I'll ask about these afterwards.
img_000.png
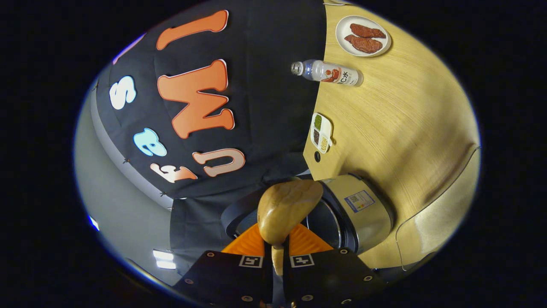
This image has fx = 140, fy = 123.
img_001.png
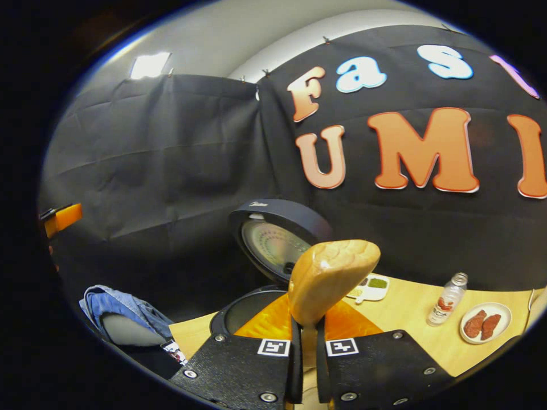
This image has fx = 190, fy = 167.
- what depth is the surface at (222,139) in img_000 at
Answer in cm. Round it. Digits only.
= 64
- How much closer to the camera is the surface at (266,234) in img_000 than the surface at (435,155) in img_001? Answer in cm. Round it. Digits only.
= 28
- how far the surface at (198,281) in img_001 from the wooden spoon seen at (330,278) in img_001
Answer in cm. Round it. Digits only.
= 101
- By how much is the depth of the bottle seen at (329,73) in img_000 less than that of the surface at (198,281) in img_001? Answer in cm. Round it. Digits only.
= 64
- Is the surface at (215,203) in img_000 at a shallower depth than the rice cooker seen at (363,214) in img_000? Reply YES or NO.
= NO
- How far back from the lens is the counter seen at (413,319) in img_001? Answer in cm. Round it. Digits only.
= 28
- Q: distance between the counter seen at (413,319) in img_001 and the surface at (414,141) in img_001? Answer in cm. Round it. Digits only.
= 61
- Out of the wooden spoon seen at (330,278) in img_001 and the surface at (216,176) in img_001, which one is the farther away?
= surface at (216,176) in img_001
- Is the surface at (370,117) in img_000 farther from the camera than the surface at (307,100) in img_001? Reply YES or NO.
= NO
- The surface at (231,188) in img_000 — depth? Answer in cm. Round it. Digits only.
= 93
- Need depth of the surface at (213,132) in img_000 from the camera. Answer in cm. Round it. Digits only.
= 60
